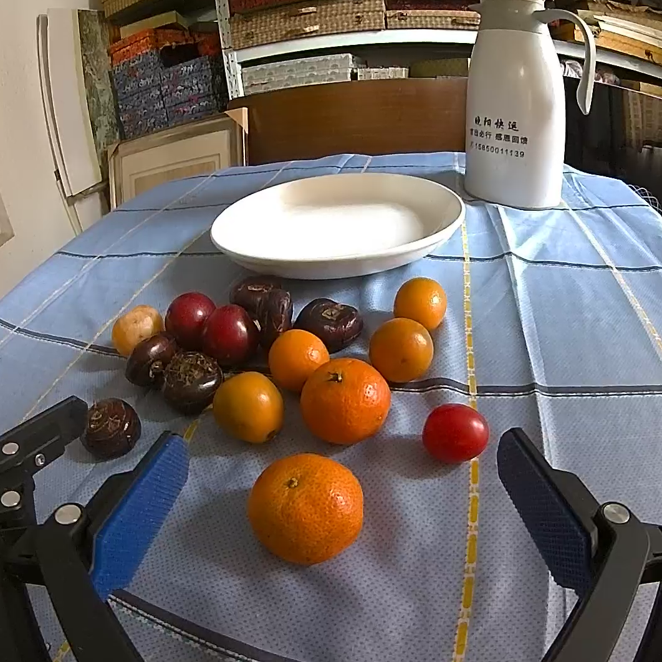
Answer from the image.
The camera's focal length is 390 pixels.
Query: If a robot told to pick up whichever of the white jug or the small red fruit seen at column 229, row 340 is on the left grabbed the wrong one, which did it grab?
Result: the white jug
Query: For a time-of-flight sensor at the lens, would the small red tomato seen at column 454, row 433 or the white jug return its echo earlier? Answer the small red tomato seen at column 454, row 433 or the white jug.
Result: the small red tomato
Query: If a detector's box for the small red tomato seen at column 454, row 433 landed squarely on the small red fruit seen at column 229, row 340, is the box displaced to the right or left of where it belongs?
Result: left
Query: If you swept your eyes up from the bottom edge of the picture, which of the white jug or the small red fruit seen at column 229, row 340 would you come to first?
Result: the small red fruit
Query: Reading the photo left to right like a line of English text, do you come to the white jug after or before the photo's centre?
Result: after
